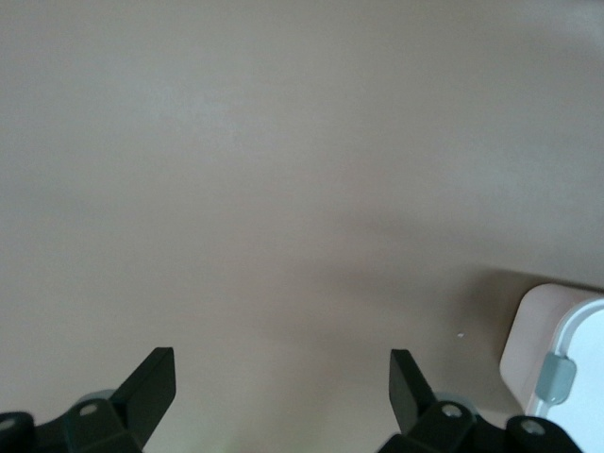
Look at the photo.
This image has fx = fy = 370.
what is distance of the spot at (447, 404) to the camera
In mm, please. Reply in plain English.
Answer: Along the camera's viewing axis, the spot at (447, 404) is 107 millimetres out.
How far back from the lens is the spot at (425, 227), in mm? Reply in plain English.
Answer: From the lens, the spot at (425, 227) is about 603 millimetres away.
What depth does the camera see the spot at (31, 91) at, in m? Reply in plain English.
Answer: In this image, the depth of the spot at (31, 91) is roughly 0.58 metres.
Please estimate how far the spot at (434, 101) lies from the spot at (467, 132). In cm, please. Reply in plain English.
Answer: Straight-line distance, the spot at (434, 101) to the spot at (467, 132): 7 centimetres.
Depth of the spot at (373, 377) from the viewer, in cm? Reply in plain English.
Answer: The spot at (373, 377) is at a depth of 65 centimetres.
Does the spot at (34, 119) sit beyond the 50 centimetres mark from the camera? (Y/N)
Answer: Y.
